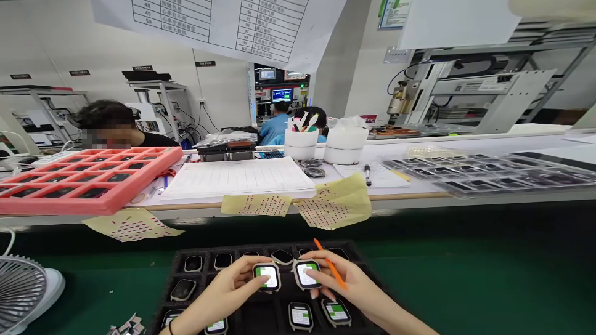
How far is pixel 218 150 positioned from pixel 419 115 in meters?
1.480

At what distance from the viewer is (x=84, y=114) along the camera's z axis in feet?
2.277

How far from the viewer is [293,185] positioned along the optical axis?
39.6 centimetres

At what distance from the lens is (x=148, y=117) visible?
196.0cm

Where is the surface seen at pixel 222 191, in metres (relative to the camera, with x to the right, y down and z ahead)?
(-0.142, 0.060, 0.355)

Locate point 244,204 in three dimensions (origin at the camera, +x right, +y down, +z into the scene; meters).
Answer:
(-0.092, 0.086, 0.333)

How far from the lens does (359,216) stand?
422 mm

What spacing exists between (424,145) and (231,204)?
675 mm

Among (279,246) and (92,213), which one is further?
(279,246)

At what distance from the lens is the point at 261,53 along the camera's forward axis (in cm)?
21.2

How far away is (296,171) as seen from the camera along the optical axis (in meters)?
0.468

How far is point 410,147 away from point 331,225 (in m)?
0.449

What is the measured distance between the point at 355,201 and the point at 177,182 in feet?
1.183

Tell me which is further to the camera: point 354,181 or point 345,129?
point 345,129

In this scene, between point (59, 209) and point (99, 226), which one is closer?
point (59, 209)

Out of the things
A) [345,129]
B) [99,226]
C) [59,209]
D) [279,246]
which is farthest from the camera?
[345,129]

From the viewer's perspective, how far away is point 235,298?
0.215 metres

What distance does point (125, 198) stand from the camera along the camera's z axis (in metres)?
0.286

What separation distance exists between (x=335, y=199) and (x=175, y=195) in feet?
0.966

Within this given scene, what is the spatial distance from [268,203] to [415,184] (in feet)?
0.949

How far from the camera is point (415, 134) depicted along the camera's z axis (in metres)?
1.260

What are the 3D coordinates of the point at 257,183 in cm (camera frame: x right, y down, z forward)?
(-8.3, 4.2, 40.0)

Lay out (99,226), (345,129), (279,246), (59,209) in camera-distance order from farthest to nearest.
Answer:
(345,129)
(279,246)
(99,226)
(59,209)
